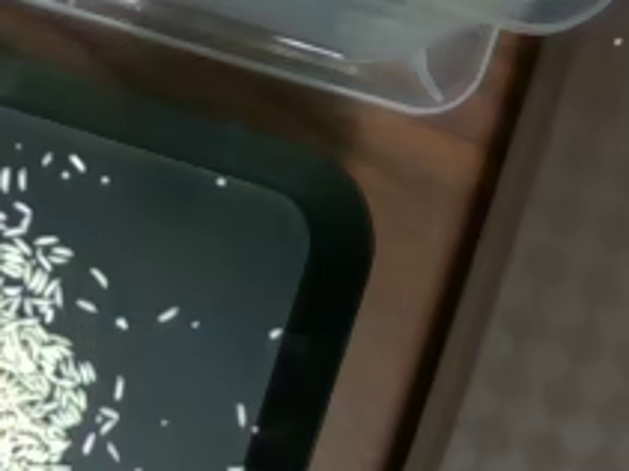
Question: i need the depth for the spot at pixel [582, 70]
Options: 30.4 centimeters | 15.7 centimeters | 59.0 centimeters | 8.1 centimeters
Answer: 30.4 centimeters

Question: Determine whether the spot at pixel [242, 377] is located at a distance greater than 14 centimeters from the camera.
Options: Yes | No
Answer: Yes

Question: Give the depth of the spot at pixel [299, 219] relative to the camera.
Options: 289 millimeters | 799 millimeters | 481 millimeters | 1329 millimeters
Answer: 289 millimeters

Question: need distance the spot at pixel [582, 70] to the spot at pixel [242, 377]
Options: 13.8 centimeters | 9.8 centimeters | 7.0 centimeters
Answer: 13.8 centimeters

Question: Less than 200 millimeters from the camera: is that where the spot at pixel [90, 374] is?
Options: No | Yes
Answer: No

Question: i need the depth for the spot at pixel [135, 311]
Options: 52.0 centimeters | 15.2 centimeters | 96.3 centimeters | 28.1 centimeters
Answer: 28.1 centimeters

